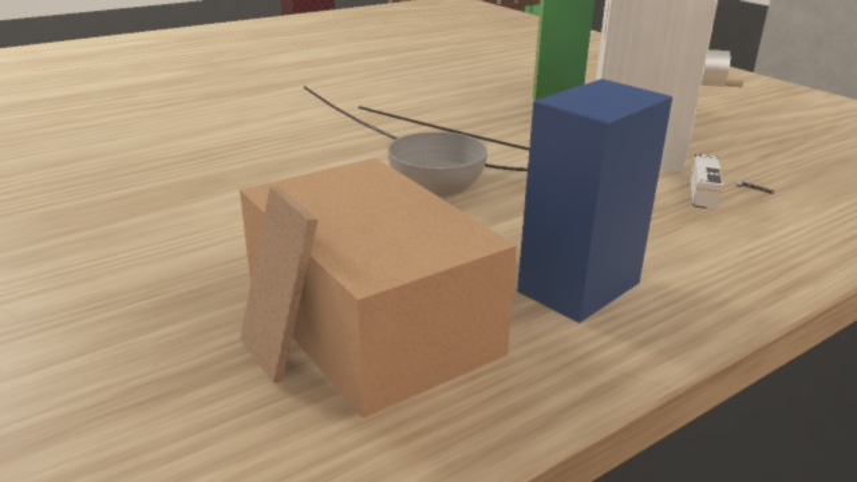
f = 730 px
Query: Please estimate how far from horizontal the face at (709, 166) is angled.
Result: 0 degrees
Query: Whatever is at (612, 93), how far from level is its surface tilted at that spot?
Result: 0 degrees
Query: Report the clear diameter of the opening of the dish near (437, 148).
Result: 7.5 cm
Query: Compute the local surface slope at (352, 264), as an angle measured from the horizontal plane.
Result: 0 degrees
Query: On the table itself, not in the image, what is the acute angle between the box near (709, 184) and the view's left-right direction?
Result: 74 degrees
